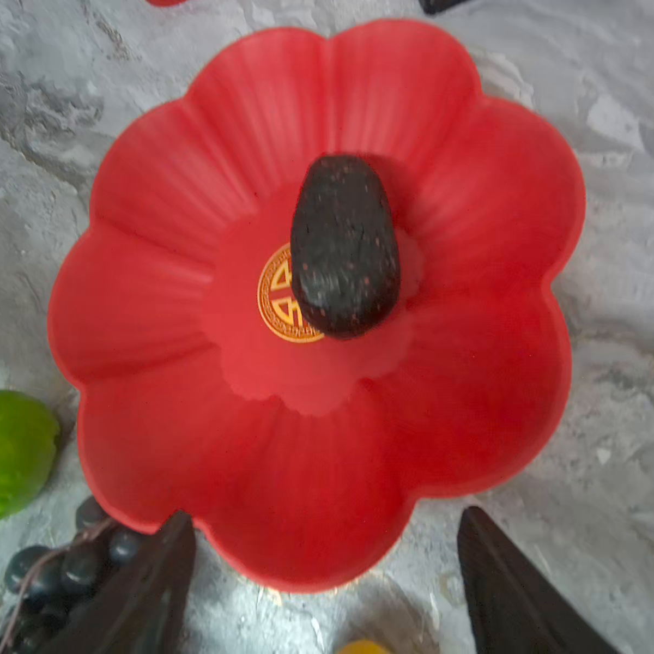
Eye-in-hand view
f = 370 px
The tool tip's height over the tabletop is 0.096 m.
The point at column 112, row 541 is 0.046 m above the tabletop.
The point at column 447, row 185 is 0.023 m above the tabletop.
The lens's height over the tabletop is 0.197 m.
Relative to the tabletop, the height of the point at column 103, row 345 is 0.040 m.
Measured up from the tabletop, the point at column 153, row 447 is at 0.038 m.
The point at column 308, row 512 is 0.037 m above the tabletop.
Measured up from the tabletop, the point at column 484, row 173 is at 0.035 m.
